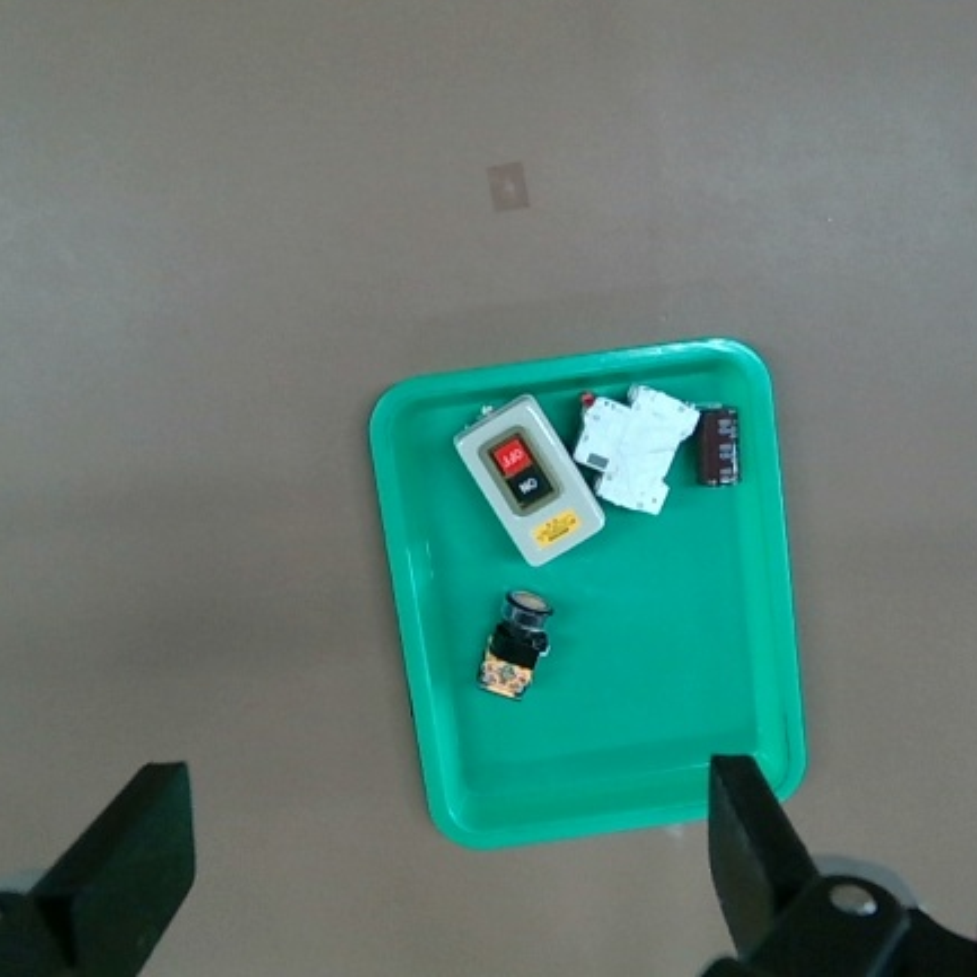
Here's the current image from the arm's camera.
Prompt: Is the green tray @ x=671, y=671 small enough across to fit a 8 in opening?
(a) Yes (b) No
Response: b

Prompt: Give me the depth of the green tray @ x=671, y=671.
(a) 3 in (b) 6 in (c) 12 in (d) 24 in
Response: d

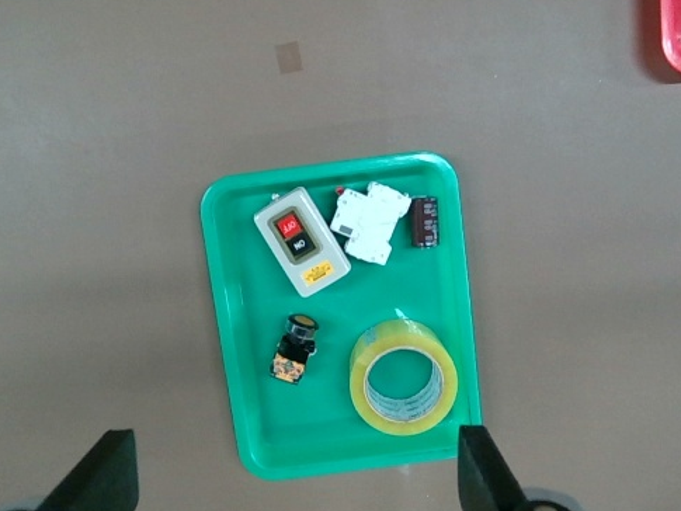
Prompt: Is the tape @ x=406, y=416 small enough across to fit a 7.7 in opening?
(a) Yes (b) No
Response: a

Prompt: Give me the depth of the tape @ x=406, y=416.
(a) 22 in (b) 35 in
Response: a

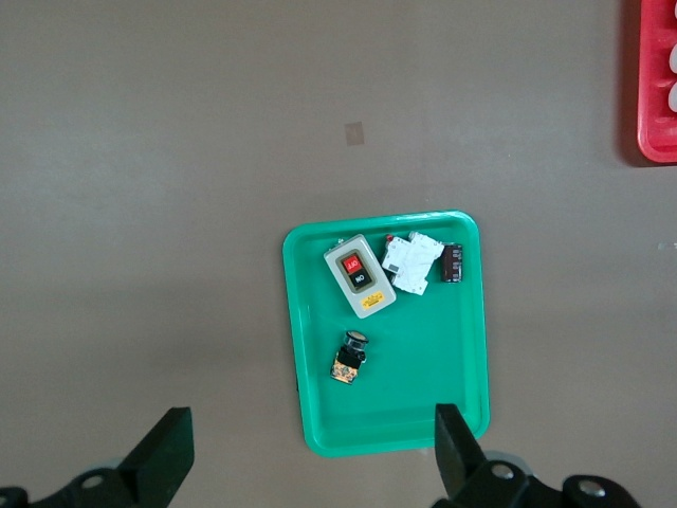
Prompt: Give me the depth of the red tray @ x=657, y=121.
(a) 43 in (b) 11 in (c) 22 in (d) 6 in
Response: c

